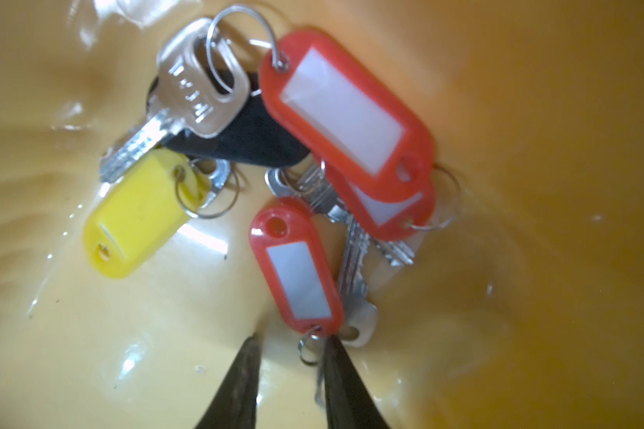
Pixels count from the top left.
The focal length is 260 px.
**How far does the yellow tag at (139, 217) sit to either side of the jaws? Reply in plain English.**
It comes to 5cm left.

**What three-part shift, in the hand's frame, reaches the red-tagged key at (284, 239)? Reply in plain English.**
Should be 0cm left, 4cm up and 0cm forward.

**To center the gripper on the labelled red tag at (381, 217), go left or right? Reply in plain English.**
Hmm, right.

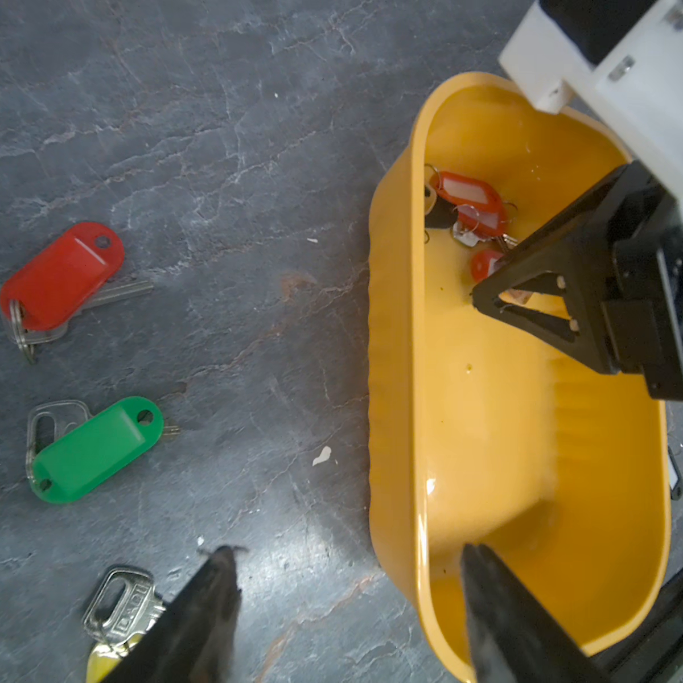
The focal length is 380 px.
**How far does the red-tagged key at (71, 268) sit to either side of the jaws? Reply in plain English.**
It comes to 11cm left.

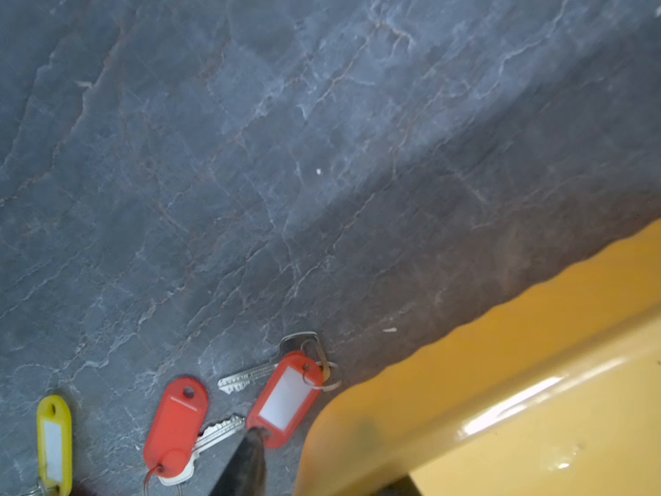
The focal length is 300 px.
**How far does the yellow-tagged key at (54, 413) sit to either side of the jaws? Reply in plain English.**
It comes to 13cm left.

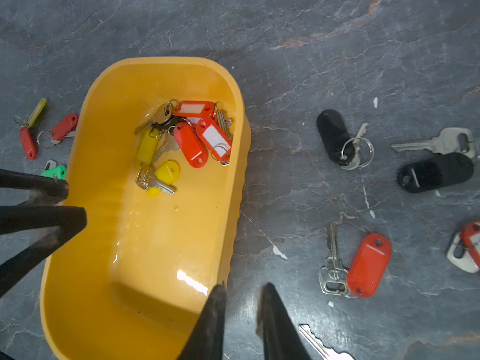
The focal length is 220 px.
**How far does the green tag at (56, 170) sit to either side of the jaws? Reply in plain English.**
It comes to 26cm left.

